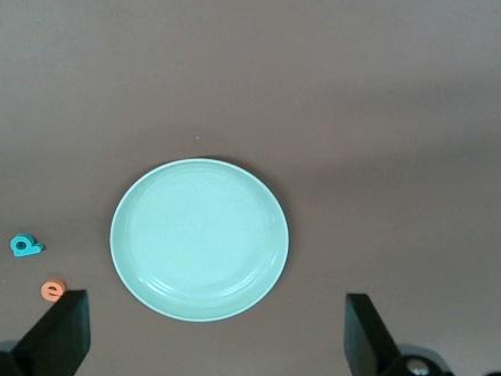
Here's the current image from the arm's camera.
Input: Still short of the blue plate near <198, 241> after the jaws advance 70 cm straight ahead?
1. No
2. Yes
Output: 1
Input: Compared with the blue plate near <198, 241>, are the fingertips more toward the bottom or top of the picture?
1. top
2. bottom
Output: 2
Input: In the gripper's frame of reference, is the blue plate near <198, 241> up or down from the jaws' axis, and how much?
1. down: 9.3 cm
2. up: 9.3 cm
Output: 1
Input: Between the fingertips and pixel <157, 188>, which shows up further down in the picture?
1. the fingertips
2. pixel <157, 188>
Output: 1
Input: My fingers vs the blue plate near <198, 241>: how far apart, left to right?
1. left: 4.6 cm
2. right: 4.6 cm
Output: 1
